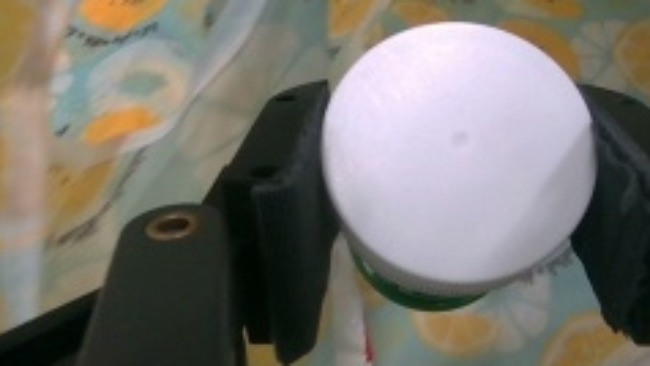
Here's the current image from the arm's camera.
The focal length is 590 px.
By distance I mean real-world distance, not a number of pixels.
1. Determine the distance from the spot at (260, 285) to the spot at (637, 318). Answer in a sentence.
The distance separating the spot at (260, 285) and the spot at (637, 318) is roughly 1.8in.
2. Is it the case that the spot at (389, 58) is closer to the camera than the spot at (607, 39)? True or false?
True
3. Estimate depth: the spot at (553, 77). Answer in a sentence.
The estimated depth of the spot at (553, 77) from the camera is 3.2in.
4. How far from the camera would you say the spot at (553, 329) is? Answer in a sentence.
The spot at (553, 329) appears at a camera distance of 8.2in.
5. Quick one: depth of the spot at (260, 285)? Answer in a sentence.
Along the camera's viewing axis, the spot at (260, 285) is 2.9in out.
